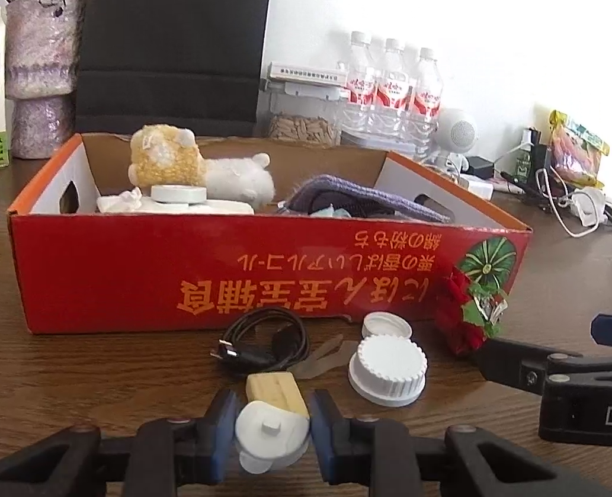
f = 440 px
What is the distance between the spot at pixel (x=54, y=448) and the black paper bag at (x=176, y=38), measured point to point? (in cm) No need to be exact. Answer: ~57 cm.
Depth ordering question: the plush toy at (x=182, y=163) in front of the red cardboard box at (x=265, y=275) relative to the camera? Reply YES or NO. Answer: NO.
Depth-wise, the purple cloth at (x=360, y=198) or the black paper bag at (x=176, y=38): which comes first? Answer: The purple cloth.
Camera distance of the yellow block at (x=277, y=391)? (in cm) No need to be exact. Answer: ~18 cm.
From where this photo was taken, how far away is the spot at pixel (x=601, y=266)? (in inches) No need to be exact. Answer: ~19 in.
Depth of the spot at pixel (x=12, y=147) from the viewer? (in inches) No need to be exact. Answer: ~21 in.
